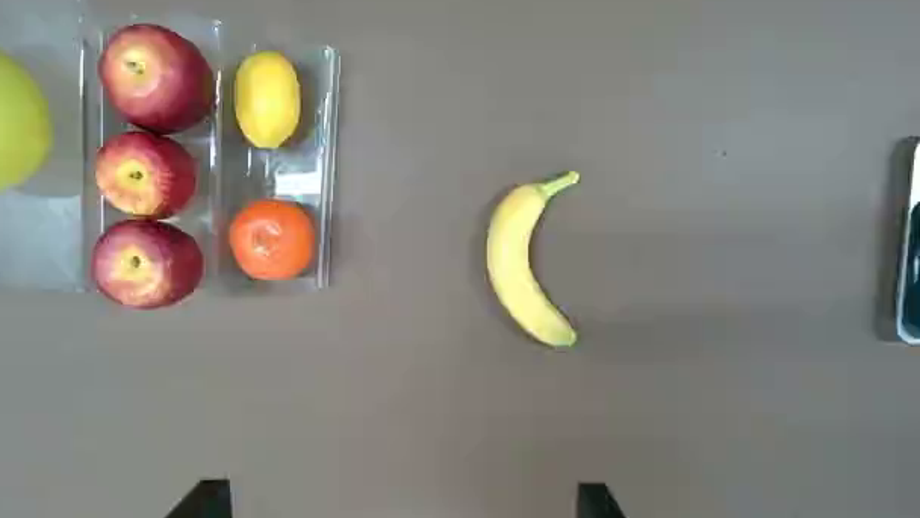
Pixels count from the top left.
need to line the fingers up with the lemon at column 265, row 81, which way, left or right? Answer: Pretty sure it's left.
Forward distance along the approach axis, fingertips to the lemon at column 265, row 81? I need it in cm. Answer: 37.1 cm along the approach axis.
Tell me the end-effector-frame translation to the banana. I need it in cm. Answer: The banana is 7.7 cm right, 1.3 cm up and 43.1 cm forward.
Is the large yellow-green fruit at column 0, row 109 less than 80 cm away from the gripper tips or not? Yes or no? Answer: Yes.
